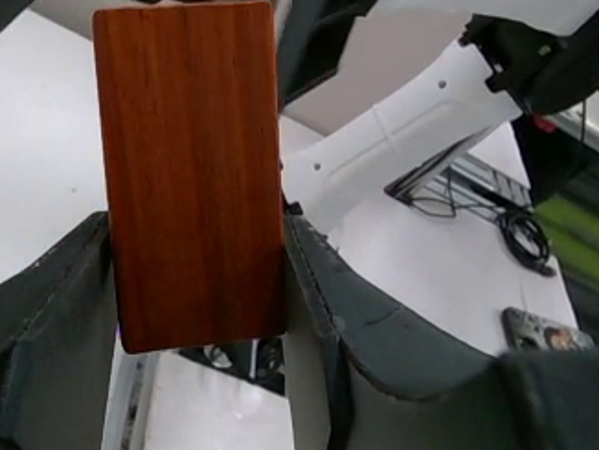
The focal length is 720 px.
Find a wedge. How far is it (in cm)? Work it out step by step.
Position in the image: (192, 169)
Opposite edges: (105, 181), (280, 171)
Size in pixels = √((280 − 105)² + (181 − 171)²) = 175 px
Actual size ≈ 3.1 cm
Depth = focal length × actual size ÷ size in pixels = 720 × 3.1 ÷ 175 = 12.8 cm
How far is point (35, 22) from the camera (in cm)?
81.5
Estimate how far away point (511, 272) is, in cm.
102.0
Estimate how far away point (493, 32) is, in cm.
52.5
